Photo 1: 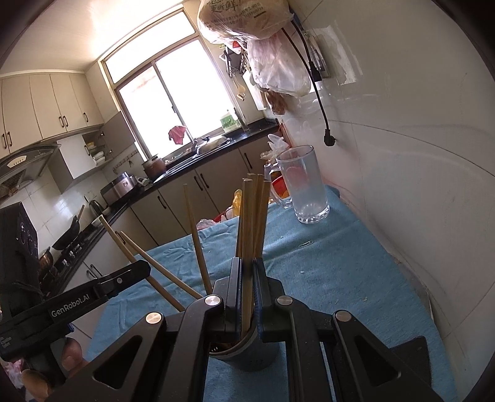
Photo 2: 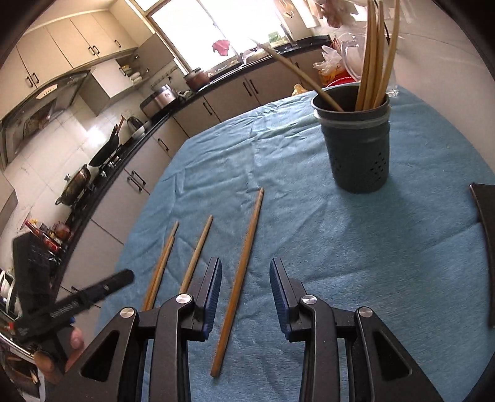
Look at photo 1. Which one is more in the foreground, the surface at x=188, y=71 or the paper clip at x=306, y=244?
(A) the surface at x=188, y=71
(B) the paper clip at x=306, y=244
B
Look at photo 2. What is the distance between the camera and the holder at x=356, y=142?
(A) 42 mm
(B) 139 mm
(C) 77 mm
B
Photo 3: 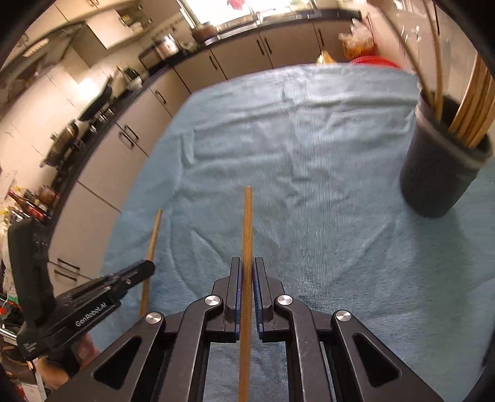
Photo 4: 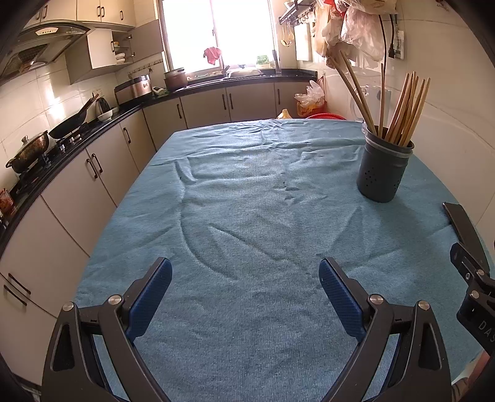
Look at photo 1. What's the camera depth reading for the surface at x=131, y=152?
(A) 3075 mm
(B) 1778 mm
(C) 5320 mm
B
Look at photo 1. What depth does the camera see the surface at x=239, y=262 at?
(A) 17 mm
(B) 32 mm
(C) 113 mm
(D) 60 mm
C
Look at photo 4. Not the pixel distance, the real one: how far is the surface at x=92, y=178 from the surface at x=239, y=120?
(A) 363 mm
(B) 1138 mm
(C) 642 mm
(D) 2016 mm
B
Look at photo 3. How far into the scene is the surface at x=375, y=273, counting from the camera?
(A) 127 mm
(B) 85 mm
A
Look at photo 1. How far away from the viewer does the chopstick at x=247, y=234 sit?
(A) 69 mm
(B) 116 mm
B
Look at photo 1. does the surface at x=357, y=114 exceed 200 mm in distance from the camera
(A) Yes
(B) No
A
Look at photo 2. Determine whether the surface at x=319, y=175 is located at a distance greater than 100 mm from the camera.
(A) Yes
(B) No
A
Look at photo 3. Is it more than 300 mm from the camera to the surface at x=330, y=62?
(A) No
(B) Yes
B
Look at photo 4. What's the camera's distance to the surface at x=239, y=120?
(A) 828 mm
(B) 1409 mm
B
